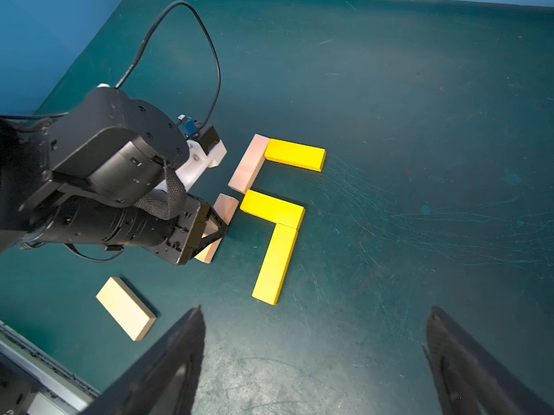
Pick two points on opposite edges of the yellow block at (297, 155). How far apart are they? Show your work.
Real span ≈ 9.5 cm
Opposite edges: (266, 148), (324, 161)
Span in pixels = √((324 - 266)² + (161 - 148)²) = 59 px
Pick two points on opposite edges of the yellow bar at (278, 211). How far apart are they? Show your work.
Real span ≈ 9.3 cm
Opposite edges: (243, 200), (302, 219)
Span in pixels = √((302 - 243)² + (219 - 200)²) = 62 px
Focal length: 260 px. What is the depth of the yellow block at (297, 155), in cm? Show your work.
Distance from the camera = focal length · real span / span in pixels = 260 · 9.5 / 59 = 41.9 cm
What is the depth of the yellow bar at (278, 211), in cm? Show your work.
Distance from the camera = focal length · real span / span in pixels = 260 · 9.3 / 62 = 39.0 cm
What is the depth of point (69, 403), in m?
0.336
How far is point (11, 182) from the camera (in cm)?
17.4
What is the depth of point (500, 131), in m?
0.373
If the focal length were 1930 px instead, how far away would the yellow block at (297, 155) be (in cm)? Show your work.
Distance from the camera = focal length · real span / span in pixels = 1930 · 9.5 / 59 = 310.8 cm
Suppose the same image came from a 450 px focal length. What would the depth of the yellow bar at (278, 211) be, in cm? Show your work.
Distance from the camera = focal length · real span / span in pixels = 450 · 9.3 / 62 = 67.5 cm
